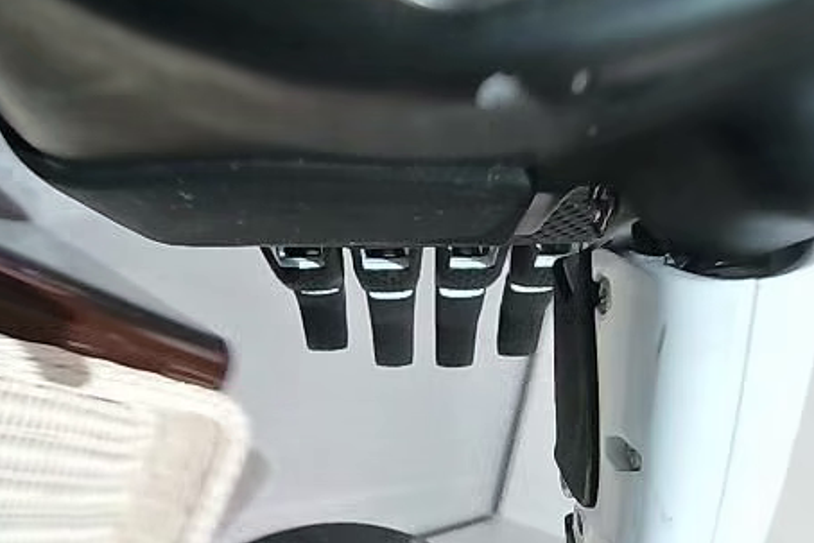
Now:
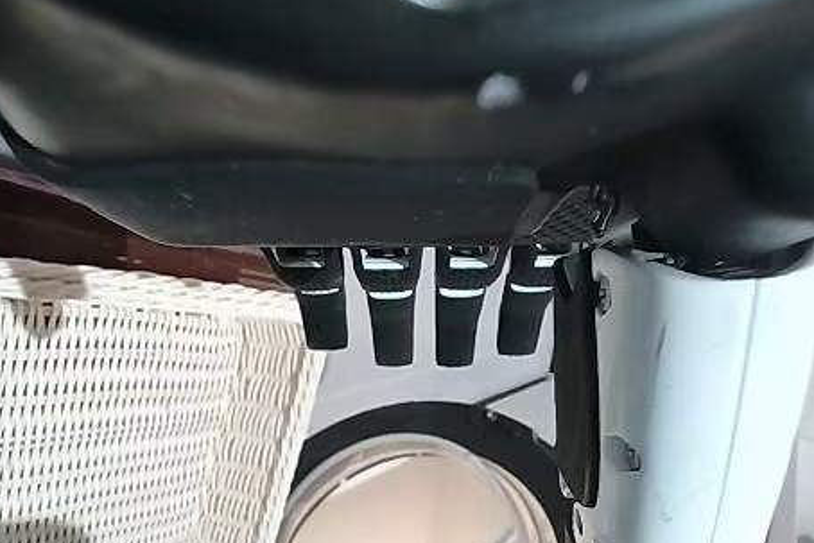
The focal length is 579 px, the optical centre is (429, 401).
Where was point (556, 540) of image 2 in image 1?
out of view
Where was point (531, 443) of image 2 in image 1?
out of view
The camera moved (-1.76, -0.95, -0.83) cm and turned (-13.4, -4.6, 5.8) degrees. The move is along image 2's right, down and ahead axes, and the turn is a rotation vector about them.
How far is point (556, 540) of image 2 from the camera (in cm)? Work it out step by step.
Same point in image 1: out of view, so can't triangulate
Depth ≈ 47.2 cm
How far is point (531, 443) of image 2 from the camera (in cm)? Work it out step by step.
Same point in image 1: out of view, so can't triangulate
Depth ≈ 50.4 cm
